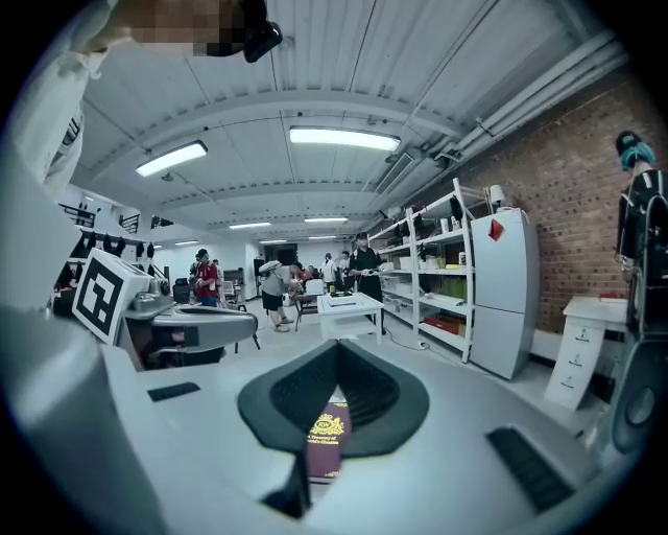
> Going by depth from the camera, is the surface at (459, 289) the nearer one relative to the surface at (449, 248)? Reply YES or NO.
YES.
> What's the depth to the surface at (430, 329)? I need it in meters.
1.93 meters.
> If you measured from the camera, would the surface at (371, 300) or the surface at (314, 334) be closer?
The surface at (371, 300).
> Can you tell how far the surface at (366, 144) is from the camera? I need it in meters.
1.49 meters.
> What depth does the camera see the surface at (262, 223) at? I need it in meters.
3.93 meters.
